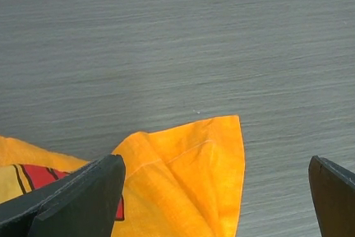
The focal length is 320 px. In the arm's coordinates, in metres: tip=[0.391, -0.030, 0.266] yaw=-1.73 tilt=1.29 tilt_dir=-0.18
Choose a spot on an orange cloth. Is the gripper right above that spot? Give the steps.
Orange cloth: at (174, 213)
Where the gripper would land: (204, 219)
Error right in the image ≈ -0.032 m
Error up in the image ≈ 0.006 m
Image right, in the arm's axes = (cos(yaw), sin(yaw)) = (cos(-1.73), sin(-1.73)) = (-0.159, -0.987)
Image up, in the arm's axes = (-sin(yaw), cos(yaw)) = (0.987, -0.159)
Move = error right × image right + error up × image up = -0.032 × (-0.159, -0.987) + 0.006 × (0.987, -0.159) = (0.011, 0.031) m
Target = tip + move = (0.391, -0.030) + (0.011, 0.031) = (0.402, 0.001) m
Distance to move = √(0.011² + 0.031²) = 0.033 m
Lined up (within 0.02 m)? 0.033 ≥ 0.02, so no
